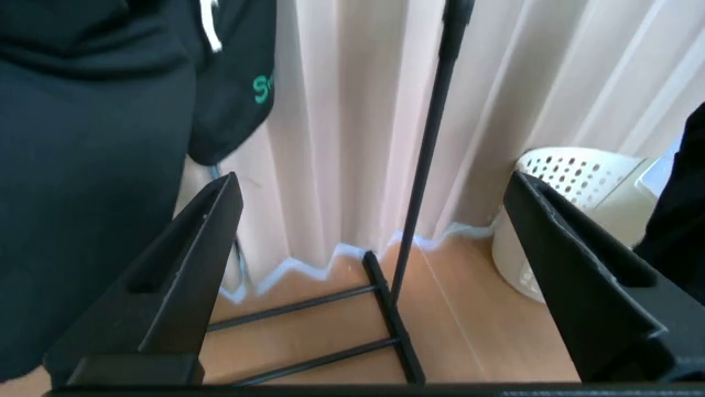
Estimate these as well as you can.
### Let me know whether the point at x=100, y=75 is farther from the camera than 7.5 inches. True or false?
True.

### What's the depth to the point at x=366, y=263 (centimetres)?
About 112.1 centimetres.

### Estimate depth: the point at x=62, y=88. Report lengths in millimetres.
About 286 millimetres.

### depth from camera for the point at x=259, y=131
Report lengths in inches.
About 29.1 inches.

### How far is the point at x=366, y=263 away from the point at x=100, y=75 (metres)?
About 0.907 metres.

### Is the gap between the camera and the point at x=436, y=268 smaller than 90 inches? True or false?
True.

